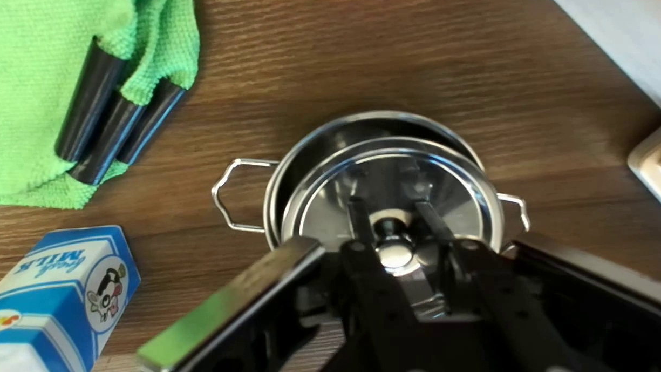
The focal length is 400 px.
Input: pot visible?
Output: Yes
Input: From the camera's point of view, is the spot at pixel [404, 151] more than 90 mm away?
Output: Yes
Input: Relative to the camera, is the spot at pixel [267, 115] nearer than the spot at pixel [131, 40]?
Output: No
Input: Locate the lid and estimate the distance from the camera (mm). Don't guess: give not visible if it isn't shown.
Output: [325, 212], 166 mm
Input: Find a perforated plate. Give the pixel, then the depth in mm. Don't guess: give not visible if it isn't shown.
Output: not visible
